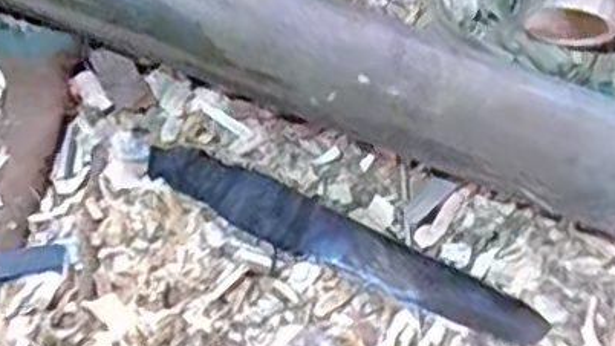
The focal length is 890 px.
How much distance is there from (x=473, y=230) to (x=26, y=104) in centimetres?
30.0

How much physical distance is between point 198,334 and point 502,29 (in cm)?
28.0

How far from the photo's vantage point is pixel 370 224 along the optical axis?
1.878ft

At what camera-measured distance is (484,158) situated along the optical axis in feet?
1.707

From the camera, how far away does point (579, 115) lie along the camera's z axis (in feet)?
1.664

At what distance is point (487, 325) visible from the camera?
0.557 meters

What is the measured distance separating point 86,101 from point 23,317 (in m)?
0.140

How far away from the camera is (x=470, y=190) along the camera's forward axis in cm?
57.5

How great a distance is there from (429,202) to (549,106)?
0.340ft

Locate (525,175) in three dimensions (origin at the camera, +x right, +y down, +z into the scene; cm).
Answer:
(12.6, 0.1, 52.0)

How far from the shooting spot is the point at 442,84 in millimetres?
515

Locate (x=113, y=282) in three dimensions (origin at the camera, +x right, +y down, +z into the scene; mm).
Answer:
(-121, 68, 561)

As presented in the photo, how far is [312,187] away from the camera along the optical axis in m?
0.580

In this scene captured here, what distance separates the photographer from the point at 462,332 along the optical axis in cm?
55.7

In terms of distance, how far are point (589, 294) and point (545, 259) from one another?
0.109 ft

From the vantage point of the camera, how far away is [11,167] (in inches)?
22.52

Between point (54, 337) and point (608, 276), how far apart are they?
0.342m

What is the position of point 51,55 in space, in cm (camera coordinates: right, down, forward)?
(-16.8, -7.7, 58.1)
